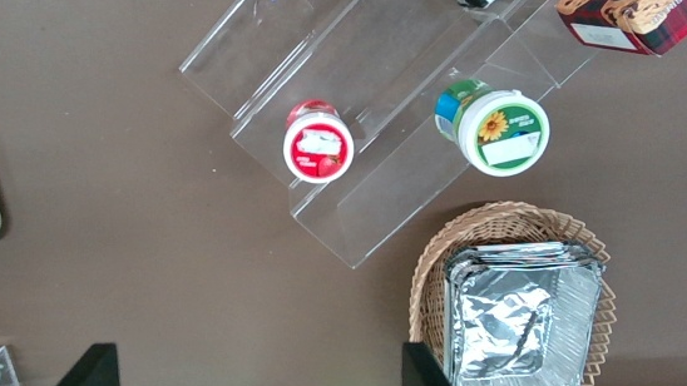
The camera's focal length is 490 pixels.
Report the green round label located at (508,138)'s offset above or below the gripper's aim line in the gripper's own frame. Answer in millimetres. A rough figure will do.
Up 60 mm

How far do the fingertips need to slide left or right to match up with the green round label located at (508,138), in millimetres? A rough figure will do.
Right 147 mm

